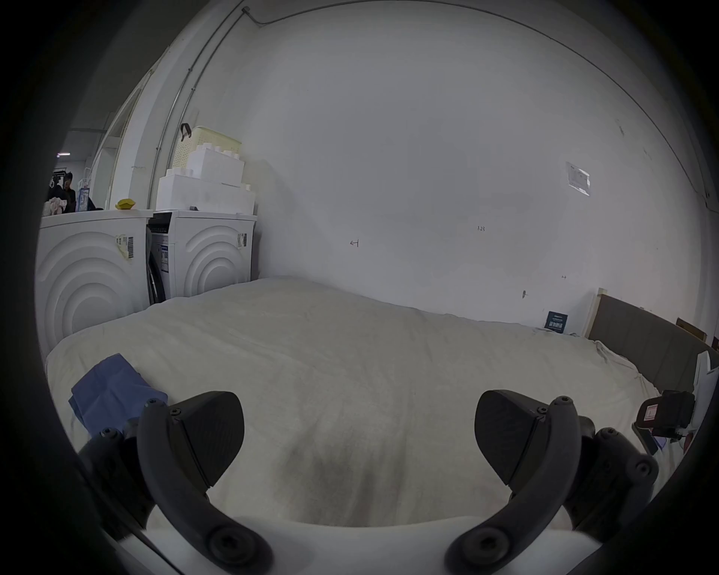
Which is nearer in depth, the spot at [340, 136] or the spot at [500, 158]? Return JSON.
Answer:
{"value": "spot at [500, 158]"}
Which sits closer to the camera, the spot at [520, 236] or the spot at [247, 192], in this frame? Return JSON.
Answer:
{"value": "spot at [520, 236]"}
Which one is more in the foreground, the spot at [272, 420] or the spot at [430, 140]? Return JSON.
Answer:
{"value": "spot at [272, 420]"}
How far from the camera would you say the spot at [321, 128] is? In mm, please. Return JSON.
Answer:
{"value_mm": 1021}
